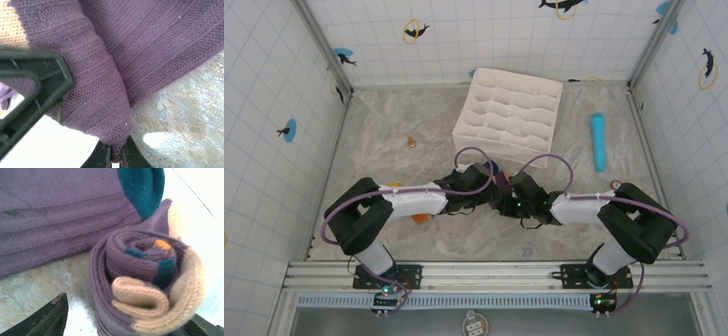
### Check which of the part-rolled socks at (63,213) and the surface at (211,287) is farther from the camera.
the surface at (211,287)

### Is the surface at (215,328) less than 13 centimetres from the camera? Yes or no?
yes

### Need depth of the surface at (135,216) from the camera. (in centimetres) A rough figure will do.
12 centimetres

### Let me know the depth of the surface at (148,212). (in centimetres) A rough figure will do.
12 centimetres

### What distance is the surface at (6,313) from the camera at? (in centimetres) A rough figure will do.
9 centimetres

### Checking: how far is the surface at (78,206) from my camera right now? (in centimetres) A rough figure will do.
11 centimetres

